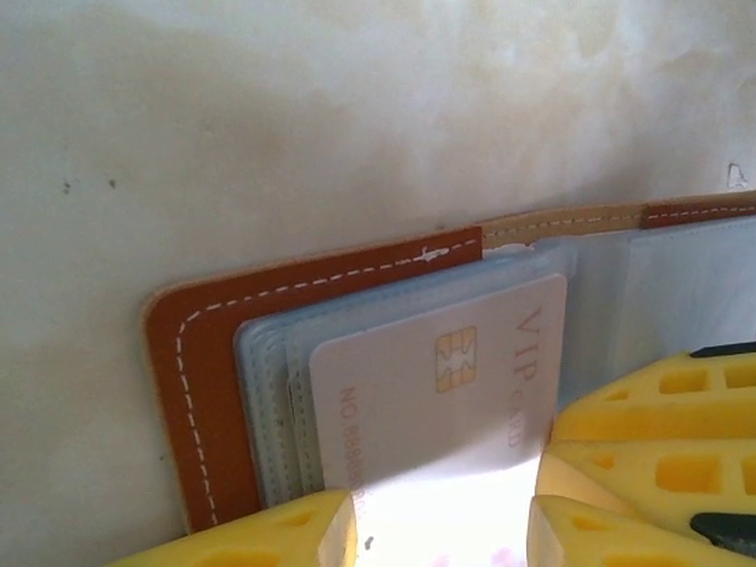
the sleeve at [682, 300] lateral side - right
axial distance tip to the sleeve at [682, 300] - 5.0 centimetres
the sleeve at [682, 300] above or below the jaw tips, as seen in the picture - above
